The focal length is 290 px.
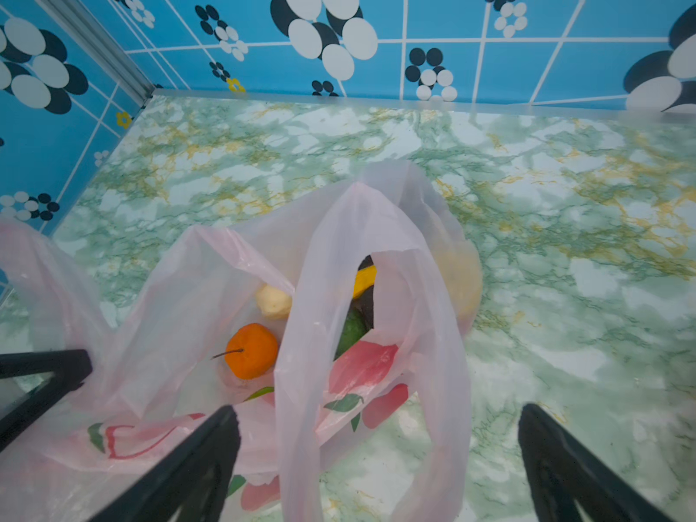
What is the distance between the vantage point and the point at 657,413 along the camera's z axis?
0.772ft

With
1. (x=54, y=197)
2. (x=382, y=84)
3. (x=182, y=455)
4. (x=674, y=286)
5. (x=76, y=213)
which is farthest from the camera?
(x=54, y=197)

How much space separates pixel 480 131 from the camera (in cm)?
39.4

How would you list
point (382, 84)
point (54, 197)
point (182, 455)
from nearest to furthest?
1. point (182, 455)
2. point (382, 84)
3. point (54, 197)

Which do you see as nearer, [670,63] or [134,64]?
[670,63]

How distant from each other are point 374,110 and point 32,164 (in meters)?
0.606

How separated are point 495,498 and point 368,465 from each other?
114 mm

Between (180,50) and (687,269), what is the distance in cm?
81.5

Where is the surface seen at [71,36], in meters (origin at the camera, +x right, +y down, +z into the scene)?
(-0.497, -0.382, 0.574)

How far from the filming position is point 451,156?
391mm

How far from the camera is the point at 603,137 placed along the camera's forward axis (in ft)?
1.124

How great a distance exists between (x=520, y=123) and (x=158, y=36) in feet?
2.111

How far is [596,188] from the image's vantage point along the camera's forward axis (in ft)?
1.054

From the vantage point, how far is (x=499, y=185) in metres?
0.356

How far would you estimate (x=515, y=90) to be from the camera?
406 mm

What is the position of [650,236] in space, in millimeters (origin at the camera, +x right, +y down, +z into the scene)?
(331, -25, 286)

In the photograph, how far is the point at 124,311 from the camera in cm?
43.6

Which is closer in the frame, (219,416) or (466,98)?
(219,416)

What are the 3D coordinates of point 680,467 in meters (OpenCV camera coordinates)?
(0.276, 0.163, 0.219)

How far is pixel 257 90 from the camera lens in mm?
583

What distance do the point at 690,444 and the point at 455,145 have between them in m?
0.374

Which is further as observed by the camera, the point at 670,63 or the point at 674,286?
the point at 670,63

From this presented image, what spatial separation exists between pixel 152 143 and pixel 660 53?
0.777 m
